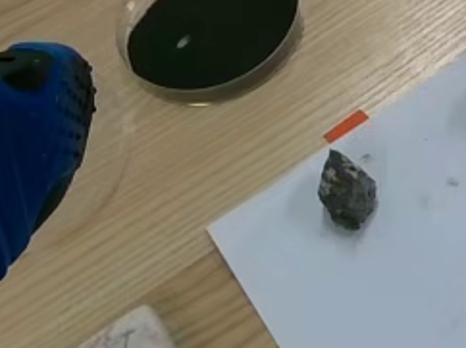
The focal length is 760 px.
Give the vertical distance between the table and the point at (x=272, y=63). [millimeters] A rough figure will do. 0
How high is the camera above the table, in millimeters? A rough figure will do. 274
